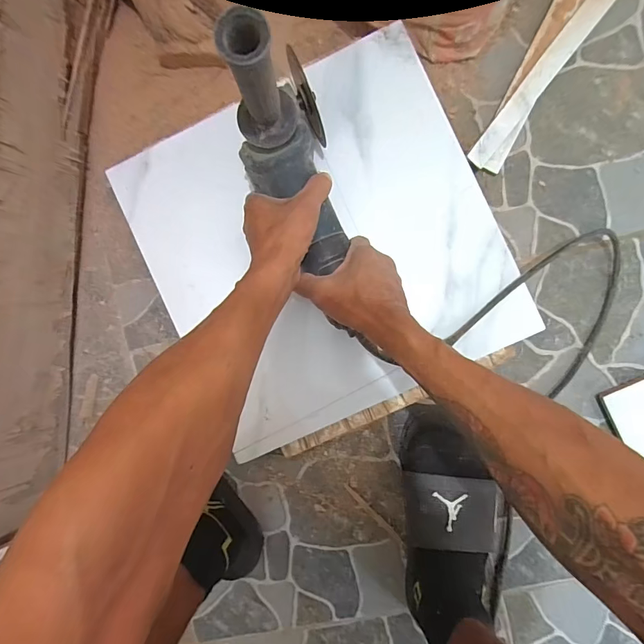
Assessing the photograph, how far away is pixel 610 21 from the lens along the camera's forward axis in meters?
0.466

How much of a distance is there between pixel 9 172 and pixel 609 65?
2.305 ft

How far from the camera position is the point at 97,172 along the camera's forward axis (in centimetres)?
51.1

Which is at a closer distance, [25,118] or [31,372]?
[25,118]

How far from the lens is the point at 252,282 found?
310 millimetres

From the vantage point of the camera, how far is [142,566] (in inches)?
6.95

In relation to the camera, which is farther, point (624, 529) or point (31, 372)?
point (31, 372)

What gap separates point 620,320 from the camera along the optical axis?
471 mm

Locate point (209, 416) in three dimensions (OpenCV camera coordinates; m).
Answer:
(-0.067, 0.056, 0.230)

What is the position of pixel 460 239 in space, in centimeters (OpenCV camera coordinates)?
(16.1, -9.6, 45.0)

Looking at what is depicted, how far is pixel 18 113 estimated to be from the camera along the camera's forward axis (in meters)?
0.408

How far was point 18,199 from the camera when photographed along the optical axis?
417 millimetres

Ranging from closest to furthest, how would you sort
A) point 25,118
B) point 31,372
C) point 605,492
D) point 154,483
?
1. point 154,483
2. point 605,492
3. point 25,118
4. point 31,372

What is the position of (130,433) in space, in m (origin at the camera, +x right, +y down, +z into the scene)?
(-0.097, 0.056, 0.194)

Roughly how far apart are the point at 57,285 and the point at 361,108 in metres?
0.429

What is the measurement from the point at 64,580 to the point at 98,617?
2.0 centimetres

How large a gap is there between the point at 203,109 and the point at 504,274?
0.429 meters

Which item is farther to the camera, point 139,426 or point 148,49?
point 148,49

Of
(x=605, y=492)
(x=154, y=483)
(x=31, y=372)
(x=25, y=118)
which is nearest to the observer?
(x=154, y=483)

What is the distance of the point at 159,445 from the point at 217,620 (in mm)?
461

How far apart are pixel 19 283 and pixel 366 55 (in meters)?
0.476

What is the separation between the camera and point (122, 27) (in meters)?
0.500

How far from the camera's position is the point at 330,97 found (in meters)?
0.456
